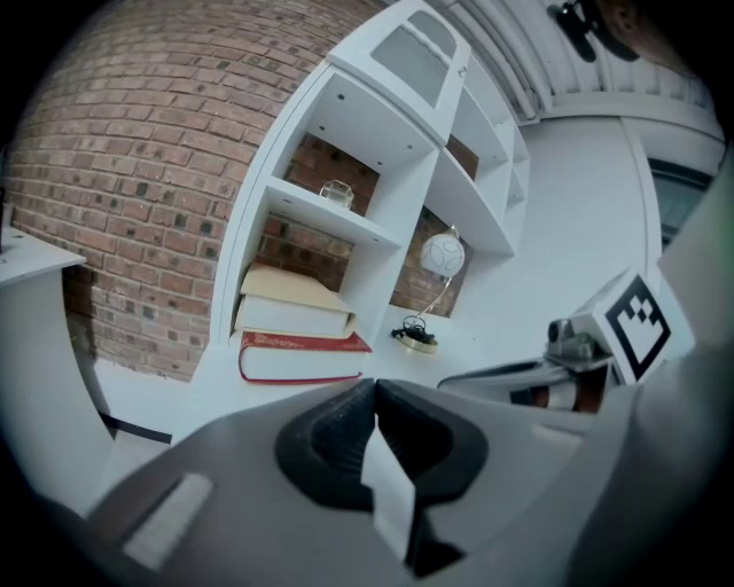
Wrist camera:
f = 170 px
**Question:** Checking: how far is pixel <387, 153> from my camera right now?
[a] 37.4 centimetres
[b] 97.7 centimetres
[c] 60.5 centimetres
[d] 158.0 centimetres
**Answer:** a

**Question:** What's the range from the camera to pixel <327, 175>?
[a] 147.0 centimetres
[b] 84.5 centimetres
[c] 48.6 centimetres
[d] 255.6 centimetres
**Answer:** c

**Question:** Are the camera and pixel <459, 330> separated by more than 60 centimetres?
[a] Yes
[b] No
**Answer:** a

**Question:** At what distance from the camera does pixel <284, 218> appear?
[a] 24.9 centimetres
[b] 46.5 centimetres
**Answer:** b

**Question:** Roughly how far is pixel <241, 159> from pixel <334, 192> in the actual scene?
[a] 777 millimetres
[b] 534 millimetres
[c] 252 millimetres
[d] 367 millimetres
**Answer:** d

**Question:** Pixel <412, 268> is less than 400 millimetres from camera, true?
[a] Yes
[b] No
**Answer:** b

